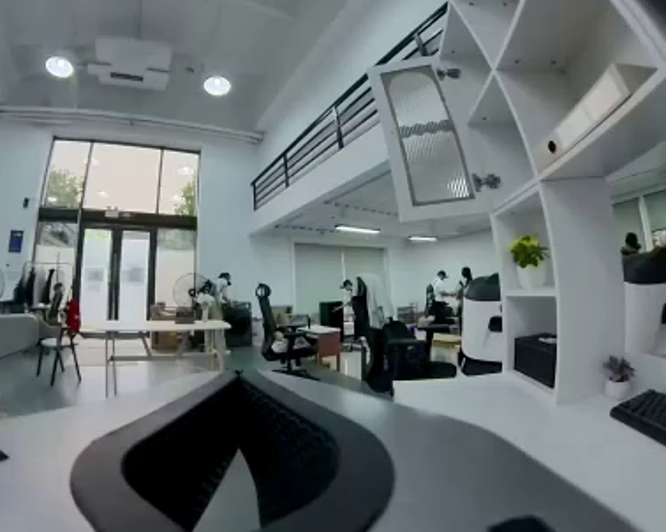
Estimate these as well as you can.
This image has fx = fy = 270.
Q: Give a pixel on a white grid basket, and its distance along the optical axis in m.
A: The camera can't see the white grid basket from here.
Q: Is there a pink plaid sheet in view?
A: no
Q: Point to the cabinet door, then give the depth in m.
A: (427, 140), 0.91 m
